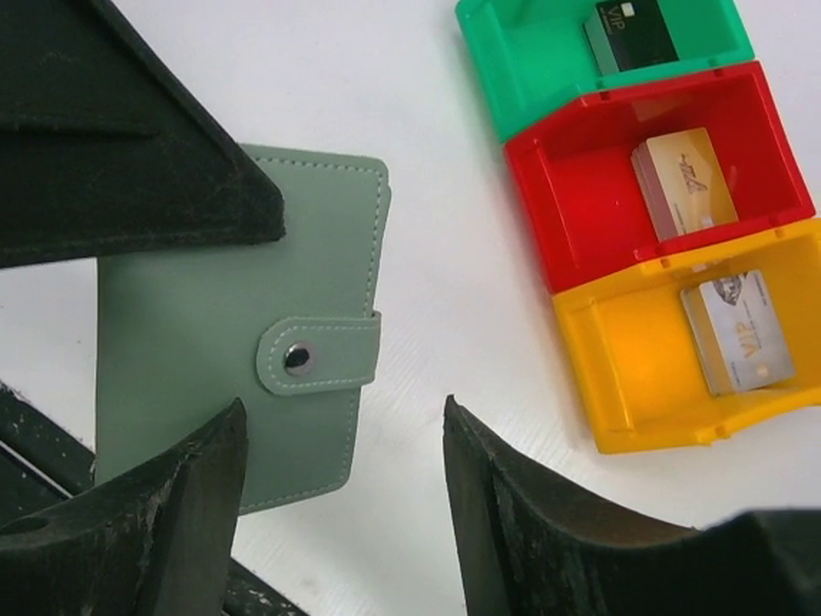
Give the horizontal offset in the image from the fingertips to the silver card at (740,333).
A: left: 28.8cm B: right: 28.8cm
B

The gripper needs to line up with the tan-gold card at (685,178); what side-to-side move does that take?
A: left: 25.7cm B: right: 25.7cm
B

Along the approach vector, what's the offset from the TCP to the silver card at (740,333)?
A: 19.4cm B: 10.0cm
A

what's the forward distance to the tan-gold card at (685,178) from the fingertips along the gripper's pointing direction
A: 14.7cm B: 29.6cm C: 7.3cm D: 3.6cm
B

